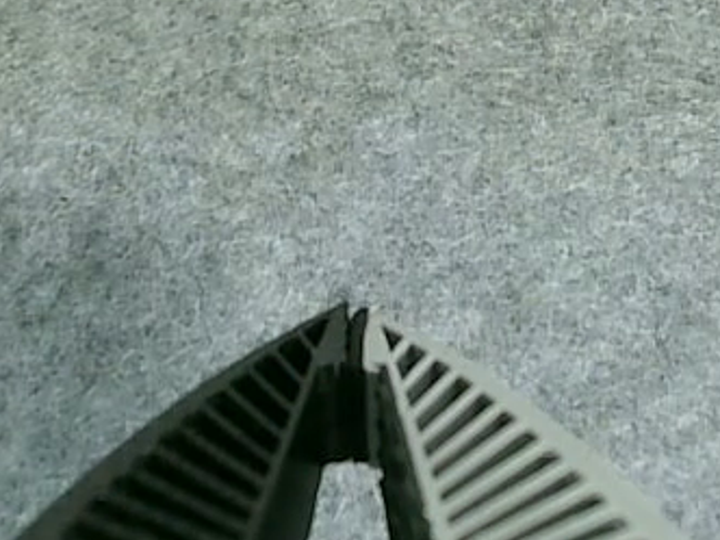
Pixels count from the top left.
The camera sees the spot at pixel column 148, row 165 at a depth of 0.205 m.
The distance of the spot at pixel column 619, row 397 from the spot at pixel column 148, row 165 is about 0.105 m.
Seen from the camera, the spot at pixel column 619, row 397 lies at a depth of 0.191 m.
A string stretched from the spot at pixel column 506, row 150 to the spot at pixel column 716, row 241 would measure 0.047 m.
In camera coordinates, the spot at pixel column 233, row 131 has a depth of 0.207 m.
